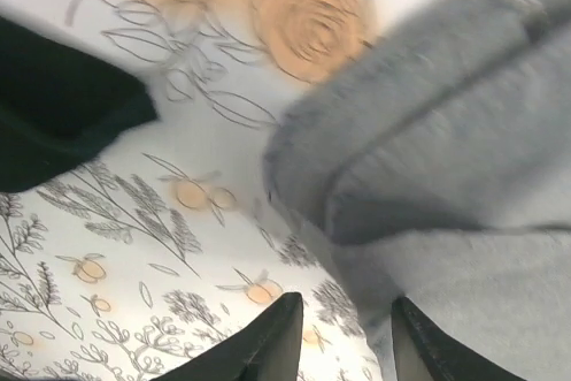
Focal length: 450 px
How far must the jaws travel forward to reach the level of the grey cloth @ column 512, row 169? Answer in inches. Format: JSON
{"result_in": 0.8}

hand lined up w/ the grey cloth @ column 512, row 169 to within 1 inch? Format: JSON
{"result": false}

